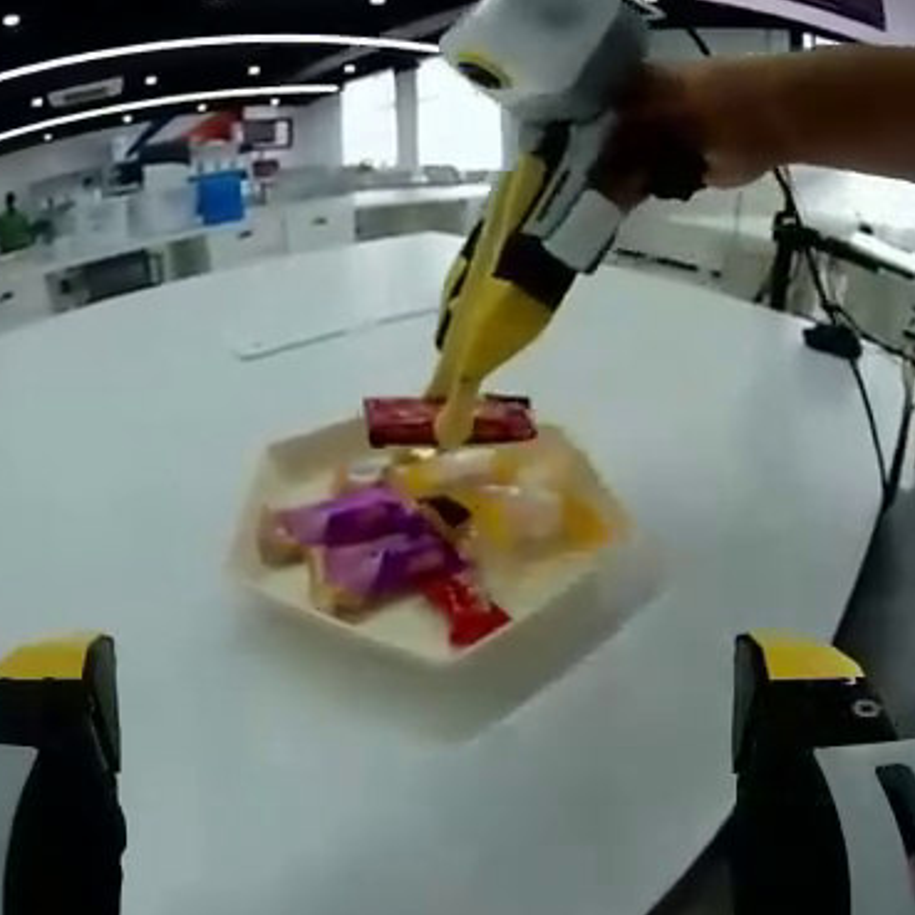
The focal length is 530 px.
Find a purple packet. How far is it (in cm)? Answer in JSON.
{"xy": [353, 576], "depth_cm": 23.4}
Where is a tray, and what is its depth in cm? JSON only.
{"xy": [296, 464], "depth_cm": 33.0}
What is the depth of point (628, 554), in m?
0.271
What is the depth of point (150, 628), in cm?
22.8
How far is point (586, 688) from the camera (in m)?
0.197
